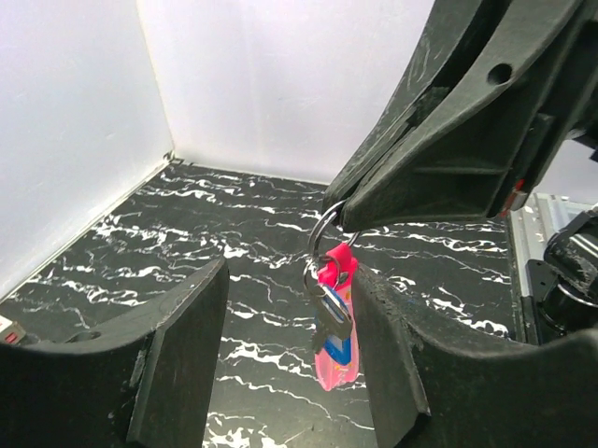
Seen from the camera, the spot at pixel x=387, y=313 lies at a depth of 9.4cm.
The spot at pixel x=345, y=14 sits 58.7cm from the camera.
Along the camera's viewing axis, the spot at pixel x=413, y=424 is 7.5cm out.
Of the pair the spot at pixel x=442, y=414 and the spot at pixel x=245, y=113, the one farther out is the spot at pixel x=245, y=113.
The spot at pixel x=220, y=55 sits 71.1cm from the camera.
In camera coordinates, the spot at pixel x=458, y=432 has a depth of 6.1cm.
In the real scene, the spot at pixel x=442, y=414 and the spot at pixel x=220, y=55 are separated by 76.3cm, point to point.
